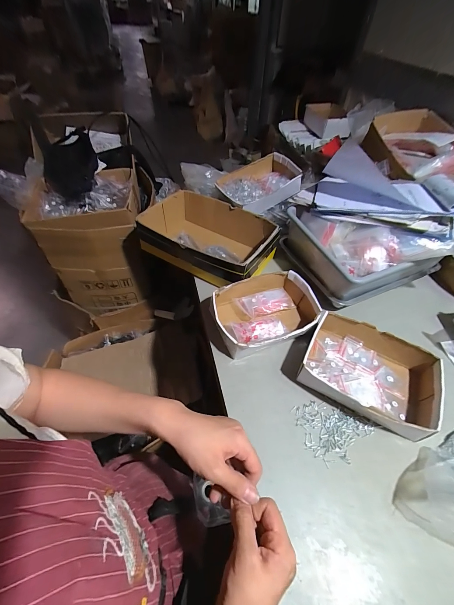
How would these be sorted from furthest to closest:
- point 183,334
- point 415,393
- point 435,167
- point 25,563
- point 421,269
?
point 183,334 > point 435,167 > point 421,269 > point 415,393 > point 25,563

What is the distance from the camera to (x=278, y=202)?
32.97 inches

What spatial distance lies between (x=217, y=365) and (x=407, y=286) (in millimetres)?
585

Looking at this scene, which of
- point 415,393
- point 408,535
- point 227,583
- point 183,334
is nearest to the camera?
point 227,583

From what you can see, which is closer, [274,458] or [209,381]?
[274,458]

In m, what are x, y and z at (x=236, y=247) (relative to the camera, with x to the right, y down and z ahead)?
(0.030, -0.175, 0.830)

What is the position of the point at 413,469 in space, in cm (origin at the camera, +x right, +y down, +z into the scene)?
(32.2, 28.8, 45.2)

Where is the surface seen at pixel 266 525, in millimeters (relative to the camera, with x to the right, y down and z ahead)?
(44, 245, 289)

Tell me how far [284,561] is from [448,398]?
50.3 cm

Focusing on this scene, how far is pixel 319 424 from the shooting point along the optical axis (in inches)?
19.30

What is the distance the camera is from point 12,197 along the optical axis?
0.87 meters

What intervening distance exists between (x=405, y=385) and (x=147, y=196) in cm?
102.4

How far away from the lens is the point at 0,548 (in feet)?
0.48

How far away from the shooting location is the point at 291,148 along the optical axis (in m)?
1.48

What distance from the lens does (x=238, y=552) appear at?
10.15 inches

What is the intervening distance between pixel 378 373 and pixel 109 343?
97.7cm

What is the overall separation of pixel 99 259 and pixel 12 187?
38.2 cm

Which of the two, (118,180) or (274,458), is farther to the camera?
(118,180)

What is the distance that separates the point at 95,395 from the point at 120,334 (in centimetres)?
82.3

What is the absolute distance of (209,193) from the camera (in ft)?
2.85

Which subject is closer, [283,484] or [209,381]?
[283,484]

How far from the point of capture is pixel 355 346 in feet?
1.96

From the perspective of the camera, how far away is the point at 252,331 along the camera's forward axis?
1.874ft
